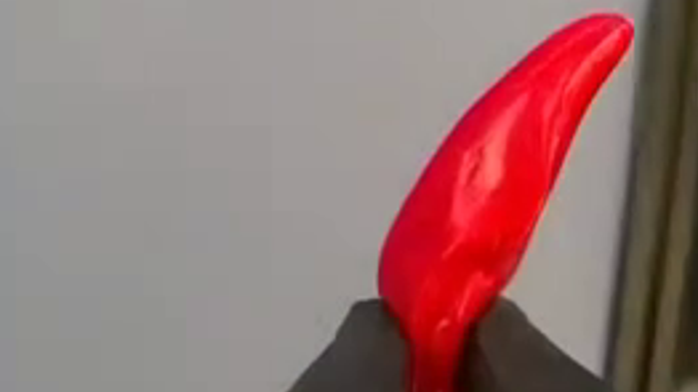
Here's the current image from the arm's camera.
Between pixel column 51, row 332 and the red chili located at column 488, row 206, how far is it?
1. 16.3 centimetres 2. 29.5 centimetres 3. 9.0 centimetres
3
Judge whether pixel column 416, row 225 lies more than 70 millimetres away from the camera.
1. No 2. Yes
2
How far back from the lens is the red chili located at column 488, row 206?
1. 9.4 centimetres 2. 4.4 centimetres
1
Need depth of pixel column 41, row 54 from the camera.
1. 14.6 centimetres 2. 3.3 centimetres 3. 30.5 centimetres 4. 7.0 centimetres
1
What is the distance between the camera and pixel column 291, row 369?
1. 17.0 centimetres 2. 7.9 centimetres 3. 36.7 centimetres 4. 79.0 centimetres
1
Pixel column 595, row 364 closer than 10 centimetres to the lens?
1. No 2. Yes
1
